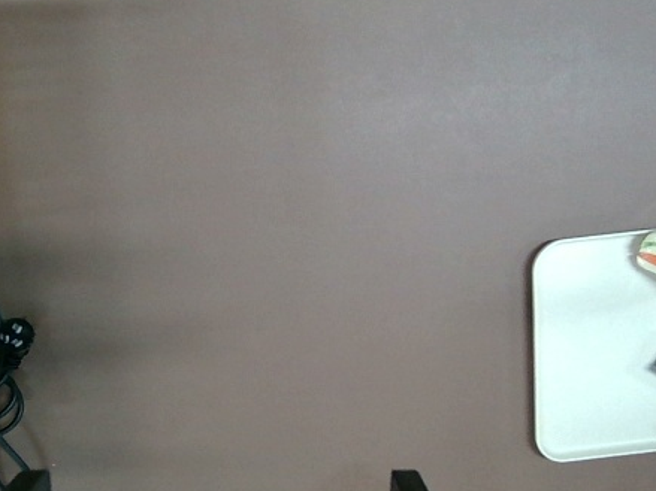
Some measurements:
(1) What is the distance between the camera and the spot at (259, 427)?
Solution: 63.4 centimetres
(2) What is the distance between the camera and the spot at (366, 147)?
Solution: 60.1 centimetres
(3) What is the distance between the camera and the spot at (121, 199)?
Solution: 58.1 centimetres
(4) What is the distance between the camera and the spot at (332, 197)?
Solution: 60.5 centimetres
(5) What is the distance between the camera and the spot at (111, 139)?
Solution: 57.2 centimetres
(6) What is the distance between the camera and the spot at (18, 84)?
Solution: 55.5 centimetres
(7) is the camera less than 37 centimetres away from the spot at (150, 421)
Solution: No
(8) Now find how far the spot at (111, 139) is from the spot at (150, 421).
Solution: 30.6 centimetres
